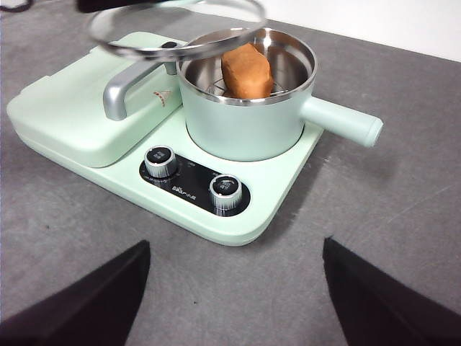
(1) From the fingertips, how far forward (along the gripper axis) is the open steamer at 248,122? Tell me briefly.
Solution: 22.6 centimeters from the fingertips.
(2) Is it a move to the right to line the TCP up with the golden-brown potato at 246,70? Write 1 for yes and 0 for no.
Solution: 1
(3) What's the camera's distance to the golden-brown potato at 246,70? Tell me briefly.
Solution: About 36.2 centimeters.
(4) Should the gripper go up or down in the onboard camera view so it's aimed squarely at the golden-brown potato at 246,70? Tell me briefly.
Solution: Up, in the camera frame.
(5) So is the open steamer at 248,122 left of the fingers, or right of them? Answer in a sentence.
Solution: It's right for the open steamer at 248,122.
